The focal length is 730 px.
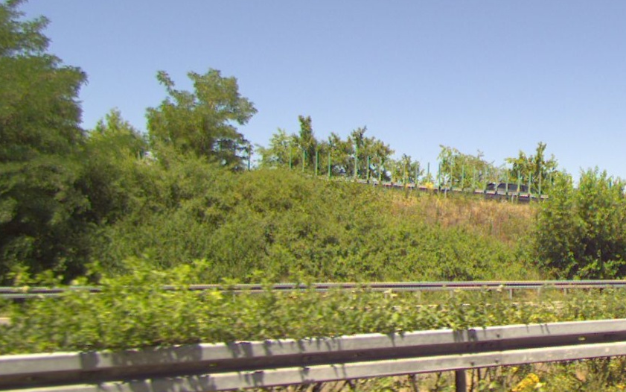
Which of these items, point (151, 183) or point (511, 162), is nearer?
point (151, 183)

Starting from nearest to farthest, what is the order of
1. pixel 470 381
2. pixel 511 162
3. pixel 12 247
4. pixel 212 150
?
pixel 470 381 < pixel 12 247 < pixel 212 150 < pixel 511 162

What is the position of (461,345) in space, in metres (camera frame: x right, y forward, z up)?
(1.13, 5.50, -1.10)

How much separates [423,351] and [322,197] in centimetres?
2854

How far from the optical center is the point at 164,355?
4763 millimetres

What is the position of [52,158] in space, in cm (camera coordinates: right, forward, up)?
(-764, 2455, 105)

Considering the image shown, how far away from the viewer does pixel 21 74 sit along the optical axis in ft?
91.7

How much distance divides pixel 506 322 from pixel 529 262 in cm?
2776

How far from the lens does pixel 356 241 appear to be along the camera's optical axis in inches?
1191

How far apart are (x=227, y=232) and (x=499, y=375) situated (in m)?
22.3

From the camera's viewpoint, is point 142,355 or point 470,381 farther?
point 470,381

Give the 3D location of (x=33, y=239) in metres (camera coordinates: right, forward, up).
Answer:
(-8.42, 25.19, -1.35)

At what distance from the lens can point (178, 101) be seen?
113 feet

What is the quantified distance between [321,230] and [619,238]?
546 inches

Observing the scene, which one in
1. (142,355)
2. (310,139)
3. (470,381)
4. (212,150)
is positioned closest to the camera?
(142,355)

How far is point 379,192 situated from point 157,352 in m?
32.8

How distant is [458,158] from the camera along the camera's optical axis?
47.5 meters

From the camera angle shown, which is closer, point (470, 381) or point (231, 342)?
point (231, 342)

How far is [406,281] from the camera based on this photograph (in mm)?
26432

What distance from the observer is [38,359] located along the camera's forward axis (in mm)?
4619

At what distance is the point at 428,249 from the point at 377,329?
26.1 metres

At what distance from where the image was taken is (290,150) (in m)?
45.3

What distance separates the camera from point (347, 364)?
203 inches
